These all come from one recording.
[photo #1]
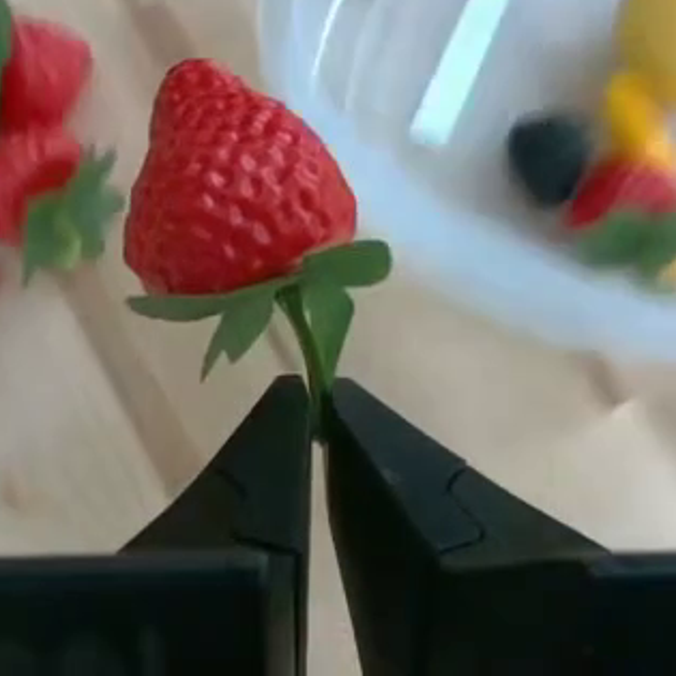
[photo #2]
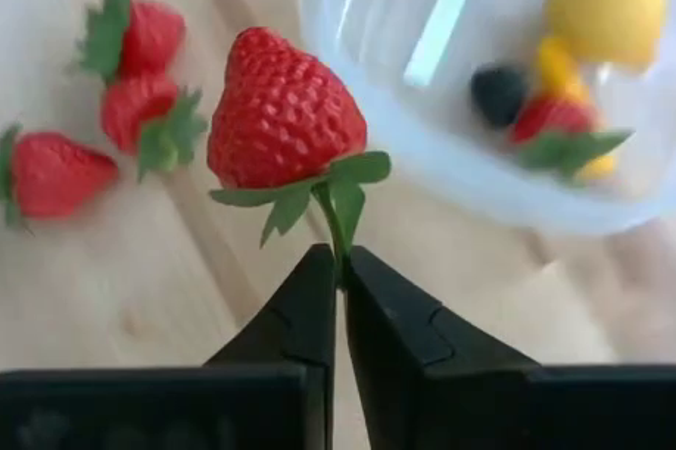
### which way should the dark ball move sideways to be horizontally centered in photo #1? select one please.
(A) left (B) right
A

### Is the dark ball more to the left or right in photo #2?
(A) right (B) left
A

